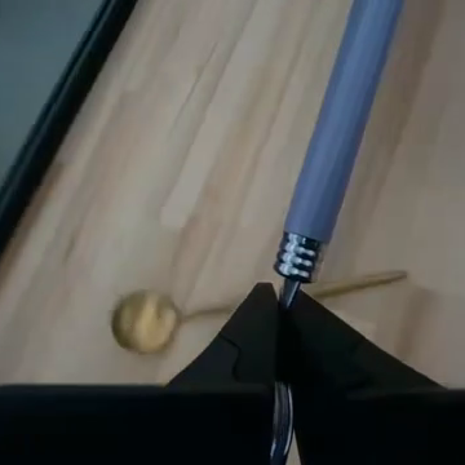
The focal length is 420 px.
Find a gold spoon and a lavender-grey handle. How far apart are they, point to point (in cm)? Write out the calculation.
Gold spoon: pixel (147, 317), depth ≈ 26.0 cm
Lavender-grey handle: pixel (366, 56), depth ≈ 9.7 cm
Gap across the image ≈ 12.8 cm
Depth gap = 26.0 − 9.7 = 16.3 cm
Distance = √(gap across the image² + depth gap²) = √(12.8² + 16.3²) = 20.7 cm
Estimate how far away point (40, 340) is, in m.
0.299
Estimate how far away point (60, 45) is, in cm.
192.9
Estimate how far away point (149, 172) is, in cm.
31.8
